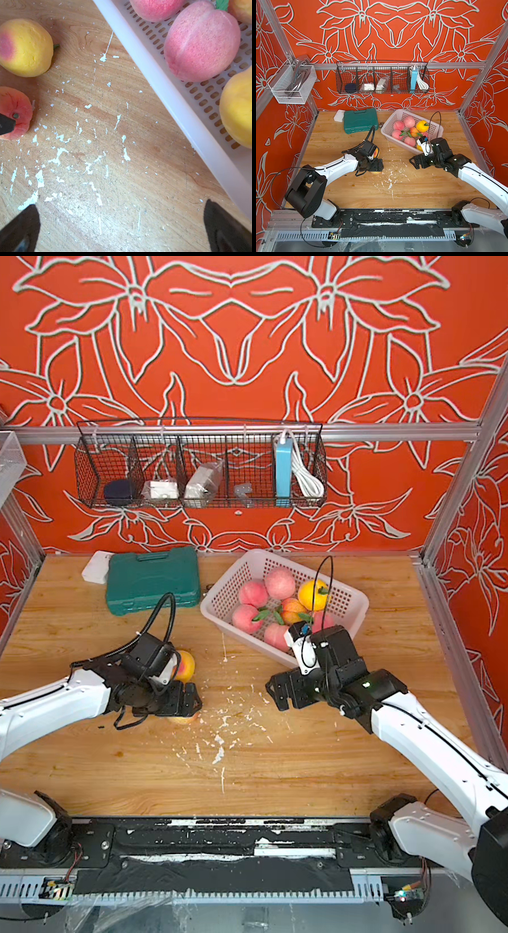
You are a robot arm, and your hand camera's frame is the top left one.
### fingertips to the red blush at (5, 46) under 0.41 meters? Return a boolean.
True

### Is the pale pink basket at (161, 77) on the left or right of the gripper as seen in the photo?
Right.

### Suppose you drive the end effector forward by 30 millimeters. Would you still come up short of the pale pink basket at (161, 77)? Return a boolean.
True

